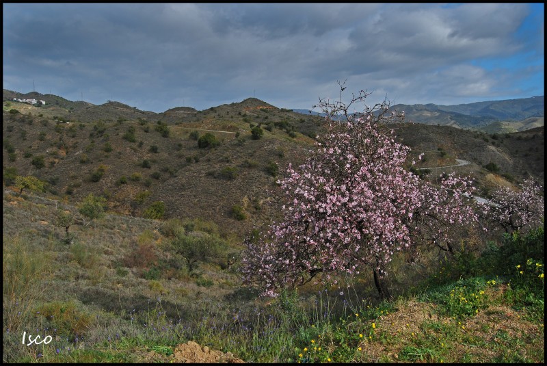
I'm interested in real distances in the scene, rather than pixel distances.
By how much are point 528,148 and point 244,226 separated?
66119 mm

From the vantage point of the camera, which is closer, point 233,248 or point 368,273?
point 368,273

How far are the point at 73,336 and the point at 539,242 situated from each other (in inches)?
427

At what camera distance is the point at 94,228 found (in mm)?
26734

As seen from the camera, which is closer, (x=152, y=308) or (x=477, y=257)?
(x=477, y=257)

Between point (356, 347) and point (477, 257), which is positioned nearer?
point (356, 347)

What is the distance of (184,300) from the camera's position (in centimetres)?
1373

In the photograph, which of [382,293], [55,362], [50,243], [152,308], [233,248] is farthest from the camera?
[233,248]

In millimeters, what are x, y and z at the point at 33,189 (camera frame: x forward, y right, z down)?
(38875, -29035, 826)

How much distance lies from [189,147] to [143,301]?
5210 centimetres

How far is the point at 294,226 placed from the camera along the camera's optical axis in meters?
7.62

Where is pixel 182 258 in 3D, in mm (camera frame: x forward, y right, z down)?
(23016, -6529, 5428)

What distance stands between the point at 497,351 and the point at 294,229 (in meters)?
4.14

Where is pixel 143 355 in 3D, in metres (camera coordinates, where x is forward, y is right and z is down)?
(5.16, -2.08, 2.77)

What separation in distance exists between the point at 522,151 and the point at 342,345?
81.3 metres

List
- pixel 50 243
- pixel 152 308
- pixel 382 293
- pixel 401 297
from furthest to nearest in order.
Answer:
pixel 50 243, pixel 152 308, pixel 382 293, pixel 401 297

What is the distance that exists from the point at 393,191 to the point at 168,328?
6.02 metres

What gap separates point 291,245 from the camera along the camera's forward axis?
7551mm

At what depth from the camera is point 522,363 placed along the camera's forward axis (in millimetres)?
4578

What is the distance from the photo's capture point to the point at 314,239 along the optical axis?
281 inches

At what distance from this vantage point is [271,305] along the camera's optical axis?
930 centimetres

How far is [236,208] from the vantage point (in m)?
37.8

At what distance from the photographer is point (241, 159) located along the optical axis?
4994 cm
